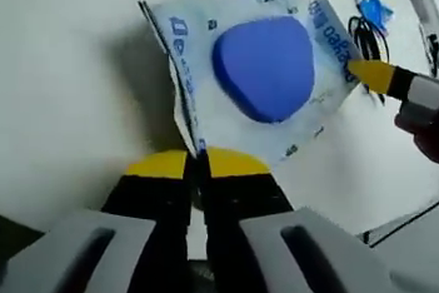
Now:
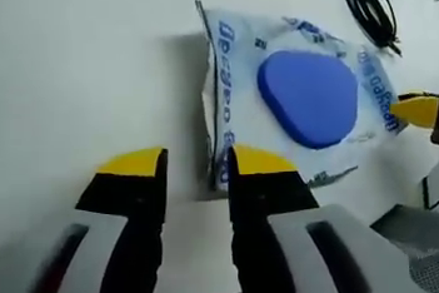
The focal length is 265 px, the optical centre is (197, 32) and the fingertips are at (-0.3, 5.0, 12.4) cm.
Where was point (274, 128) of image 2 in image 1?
[232, 110]
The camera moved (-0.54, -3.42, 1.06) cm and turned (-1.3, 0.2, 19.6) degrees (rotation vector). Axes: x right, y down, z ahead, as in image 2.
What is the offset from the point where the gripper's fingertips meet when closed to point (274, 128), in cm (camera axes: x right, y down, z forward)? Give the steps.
Match in image 1: (232, 110)
Lens distortion: too large to triangulate
Depth by eye ≈ 15.3 cm
Right of the camera ≈ 4.8 cm
Down from the camera ≈ 6.0 cm
From the fingertips = (right, down, depth) − fingertips = (4.8, 6.0, 15.3) − (-0.3, 5.0, 12.4) = (5.1, 1.0, 2.9) cm
Would the fingertips close on that exact spot? no
